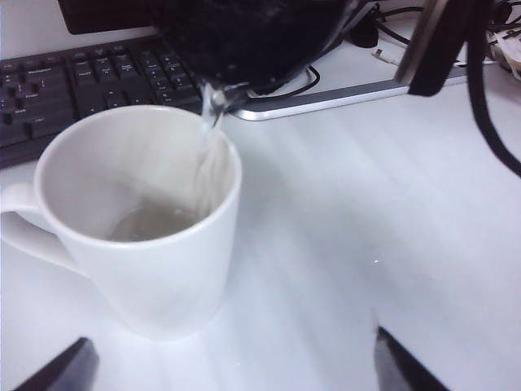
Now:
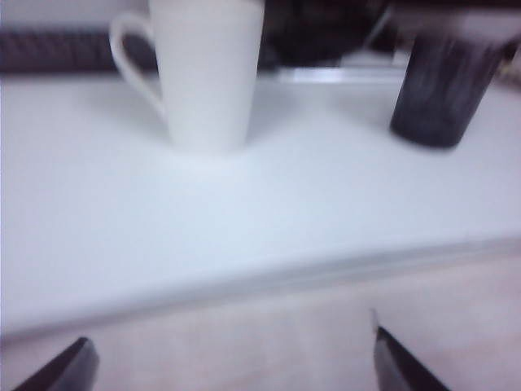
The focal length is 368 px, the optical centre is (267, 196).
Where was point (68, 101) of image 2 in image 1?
out of view
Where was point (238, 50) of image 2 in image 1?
[202, 264]
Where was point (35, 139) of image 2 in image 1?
out of view
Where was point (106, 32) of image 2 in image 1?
out of view
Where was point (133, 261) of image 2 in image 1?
out of view
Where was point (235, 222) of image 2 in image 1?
out of view
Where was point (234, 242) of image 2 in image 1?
out of view
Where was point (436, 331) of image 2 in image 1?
out of view
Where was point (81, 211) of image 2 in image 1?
out of view
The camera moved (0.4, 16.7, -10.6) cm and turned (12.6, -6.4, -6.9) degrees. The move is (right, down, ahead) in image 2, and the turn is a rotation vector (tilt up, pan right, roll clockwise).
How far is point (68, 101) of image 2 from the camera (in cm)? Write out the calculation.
Match in image 1: out of view, so can't triangulate
Depth by eye ≈ 37.5 cm
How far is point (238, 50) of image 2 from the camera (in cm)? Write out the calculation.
Match in image 1: (202, 264)
Lens distortion: small
Corrected for the turn = (202, 264) rotated by (-12.6, 6.4, 6.9) degrees = (228, 344)
Shift in y = 344 − 50 = 294 px
Pixels from centre = 344 − 196 = 148 px
Depth = (focal length × move down − pixels from centre × move ahead) / shift = (368 × 16.7 − 148 × (-10.6)) / 294 = (6145.6 − (-1568.8)) / 294 = 7714.4 / 294 = 26.2 cm
